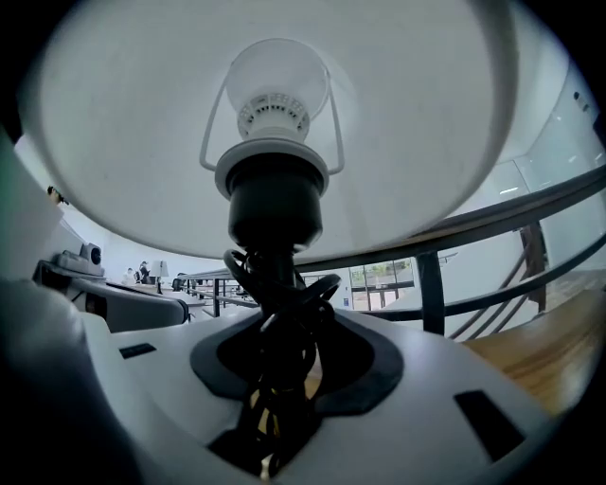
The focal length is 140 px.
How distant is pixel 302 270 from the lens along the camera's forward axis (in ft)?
1.84

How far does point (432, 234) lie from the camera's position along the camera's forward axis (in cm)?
29.7

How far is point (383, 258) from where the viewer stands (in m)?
0.38

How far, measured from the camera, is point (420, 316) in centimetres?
28.4

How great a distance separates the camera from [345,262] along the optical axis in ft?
1.48

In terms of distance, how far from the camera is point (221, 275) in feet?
3.56

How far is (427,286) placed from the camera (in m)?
0.28
